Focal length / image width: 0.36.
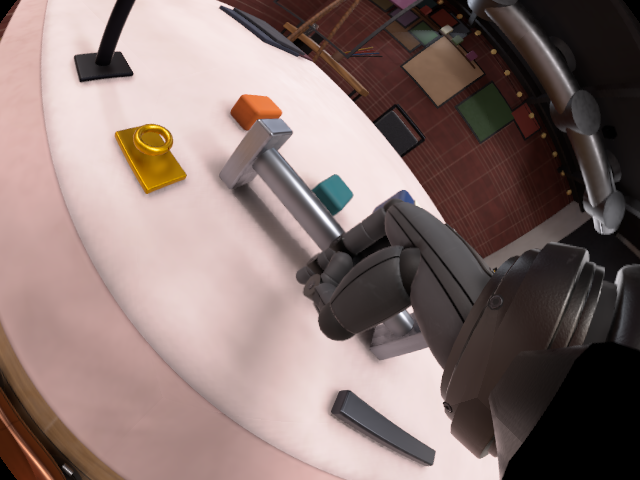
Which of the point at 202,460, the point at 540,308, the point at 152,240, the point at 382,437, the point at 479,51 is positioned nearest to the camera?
the point at 540,308

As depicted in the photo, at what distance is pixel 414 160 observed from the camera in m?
3.737

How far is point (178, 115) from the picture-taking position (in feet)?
0.619

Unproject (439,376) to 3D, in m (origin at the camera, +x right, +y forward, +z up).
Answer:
(0.197, 0.304, -0.225)

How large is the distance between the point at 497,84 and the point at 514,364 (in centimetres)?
466.2

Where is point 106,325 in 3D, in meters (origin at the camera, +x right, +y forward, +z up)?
(-0.103, 0.073, -0.041)

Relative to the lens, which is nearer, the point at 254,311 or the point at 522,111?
the point at 254,311

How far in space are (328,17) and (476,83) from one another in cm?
291.7

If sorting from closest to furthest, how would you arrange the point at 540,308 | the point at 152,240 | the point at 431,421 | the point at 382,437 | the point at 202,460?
the point at 540,308, the point at 202,460, the point at 152,240, the point at 382,437, the point at 431,421

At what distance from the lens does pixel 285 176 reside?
0.586 ft

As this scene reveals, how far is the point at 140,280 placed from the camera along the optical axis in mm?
109

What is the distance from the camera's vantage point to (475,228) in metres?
3.781

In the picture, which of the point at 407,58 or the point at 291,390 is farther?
the point at 407,58

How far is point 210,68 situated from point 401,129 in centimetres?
195.2

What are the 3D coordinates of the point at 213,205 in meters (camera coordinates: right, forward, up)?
(-0.087, 0.176, 0.028)

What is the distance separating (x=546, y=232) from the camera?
2.850m

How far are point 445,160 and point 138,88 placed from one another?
169.07 inches

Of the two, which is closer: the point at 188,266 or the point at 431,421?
the point at 188,266

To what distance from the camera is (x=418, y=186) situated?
105.3 centimetres

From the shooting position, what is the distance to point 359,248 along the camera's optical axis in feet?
0.428

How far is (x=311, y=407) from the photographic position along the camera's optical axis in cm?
14.4

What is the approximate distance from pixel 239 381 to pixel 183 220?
0.118 m

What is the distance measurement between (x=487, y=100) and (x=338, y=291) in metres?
4.420
